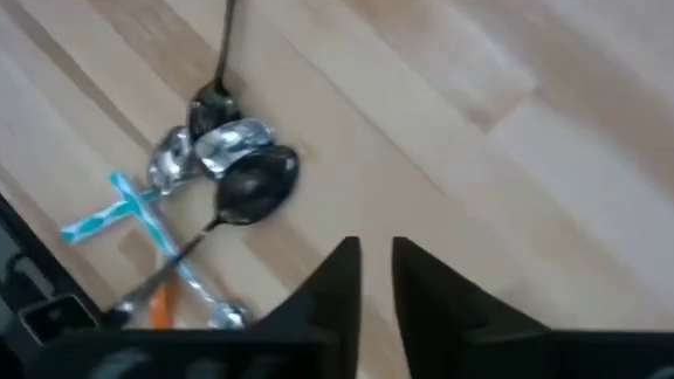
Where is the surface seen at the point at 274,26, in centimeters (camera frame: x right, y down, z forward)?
(-4.5, -11.8, 27.3)

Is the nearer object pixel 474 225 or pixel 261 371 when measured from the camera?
pixel 261 371

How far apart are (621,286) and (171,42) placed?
35.7 cm

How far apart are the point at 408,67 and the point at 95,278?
31.2cm

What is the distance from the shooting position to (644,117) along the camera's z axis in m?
0.22

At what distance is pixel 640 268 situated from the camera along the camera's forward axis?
0.749 feet

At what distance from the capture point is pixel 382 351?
273mm

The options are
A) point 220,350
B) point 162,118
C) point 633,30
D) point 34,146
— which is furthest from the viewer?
point 34,146

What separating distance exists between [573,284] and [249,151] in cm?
23.4

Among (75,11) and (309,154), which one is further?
(75,11)

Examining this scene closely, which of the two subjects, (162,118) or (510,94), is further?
(162,118)

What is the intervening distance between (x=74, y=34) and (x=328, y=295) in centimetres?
36.1

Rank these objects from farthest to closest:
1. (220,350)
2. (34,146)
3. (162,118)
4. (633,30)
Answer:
(34,146), (162,118), (633,30), (220,350)

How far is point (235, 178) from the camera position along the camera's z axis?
269 millimetres

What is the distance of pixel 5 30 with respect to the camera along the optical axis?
0.33 meters

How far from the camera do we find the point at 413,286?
8.0 centimetres

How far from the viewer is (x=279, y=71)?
275mm

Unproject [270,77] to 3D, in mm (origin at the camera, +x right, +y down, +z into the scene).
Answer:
(-48, -81, 277)

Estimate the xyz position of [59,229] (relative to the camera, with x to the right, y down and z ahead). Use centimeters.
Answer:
(-24.6, 3.6, 33.5)

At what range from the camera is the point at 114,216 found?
1.036 ft

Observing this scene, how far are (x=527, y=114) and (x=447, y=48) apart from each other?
0.216ft

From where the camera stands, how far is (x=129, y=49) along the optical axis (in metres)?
0.30

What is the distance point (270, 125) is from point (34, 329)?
0.23 m
